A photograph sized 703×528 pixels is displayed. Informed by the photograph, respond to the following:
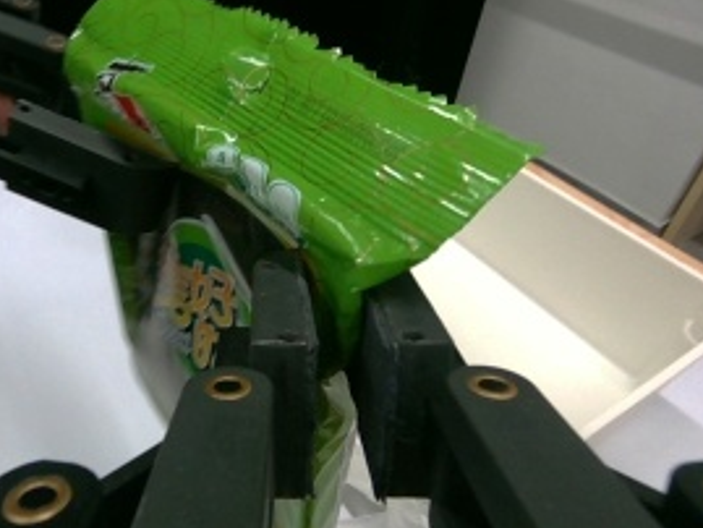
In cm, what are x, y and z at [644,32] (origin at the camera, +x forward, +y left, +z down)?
(138.4, -66.0, -52.8)

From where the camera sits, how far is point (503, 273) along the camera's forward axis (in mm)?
430

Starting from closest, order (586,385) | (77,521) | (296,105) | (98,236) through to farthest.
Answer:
(77,521) < (296,105) < (586,385) < (98,236)

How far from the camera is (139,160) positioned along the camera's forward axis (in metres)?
0.115

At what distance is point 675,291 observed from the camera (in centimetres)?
34.1

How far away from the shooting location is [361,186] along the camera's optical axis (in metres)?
0.093

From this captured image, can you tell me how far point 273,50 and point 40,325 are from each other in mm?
299

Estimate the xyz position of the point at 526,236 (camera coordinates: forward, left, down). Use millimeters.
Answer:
(406, -117, -19)

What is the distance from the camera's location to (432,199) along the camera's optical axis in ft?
0.299

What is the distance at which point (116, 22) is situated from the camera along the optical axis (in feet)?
0.433

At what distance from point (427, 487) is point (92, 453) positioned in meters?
0.257

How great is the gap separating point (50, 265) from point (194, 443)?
15.10 inches

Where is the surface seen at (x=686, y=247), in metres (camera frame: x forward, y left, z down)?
(1.591, -0.857, -0.044)

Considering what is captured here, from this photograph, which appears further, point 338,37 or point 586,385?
point 338,37

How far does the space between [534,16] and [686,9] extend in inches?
14.11

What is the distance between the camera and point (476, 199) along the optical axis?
3.59 inches

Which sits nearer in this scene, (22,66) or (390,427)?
(390,427)

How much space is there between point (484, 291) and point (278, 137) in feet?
1.108

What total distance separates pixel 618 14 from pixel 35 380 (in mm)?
1507

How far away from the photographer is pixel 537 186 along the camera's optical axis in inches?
15.35

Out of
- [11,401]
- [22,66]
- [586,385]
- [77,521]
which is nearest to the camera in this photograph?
[77,521]

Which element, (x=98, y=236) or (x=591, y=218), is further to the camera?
(x=98, y=236)

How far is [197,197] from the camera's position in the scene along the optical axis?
12.4cm
